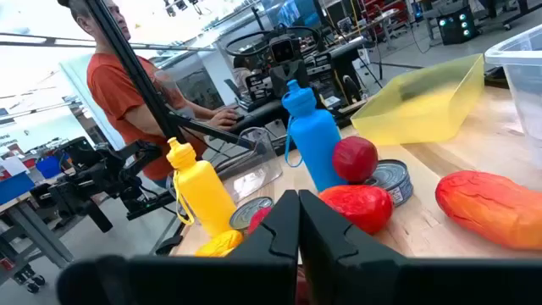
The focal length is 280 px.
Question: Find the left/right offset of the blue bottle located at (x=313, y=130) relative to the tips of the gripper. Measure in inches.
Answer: Right by 2.1 in.

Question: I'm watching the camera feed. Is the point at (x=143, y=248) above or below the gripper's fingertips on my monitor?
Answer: Below.

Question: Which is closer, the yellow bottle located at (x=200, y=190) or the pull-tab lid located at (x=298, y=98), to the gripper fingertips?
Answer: The pull-tab lid.

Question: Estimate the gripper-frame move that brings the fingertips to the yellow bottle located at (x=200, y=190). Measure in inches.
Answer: Left by 5.3 in; down by 6.6 in; forward by 12.9 in.

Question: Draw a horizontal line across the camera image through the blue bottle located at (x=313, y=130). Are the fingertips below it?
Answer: Yes.

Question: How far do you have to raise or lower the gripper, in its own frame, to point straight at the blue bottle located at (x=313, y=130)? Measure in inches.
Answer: Down by 2.3 in.

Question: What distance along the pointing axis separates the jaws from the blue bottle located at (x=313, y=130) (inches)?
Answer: 12.4 in.

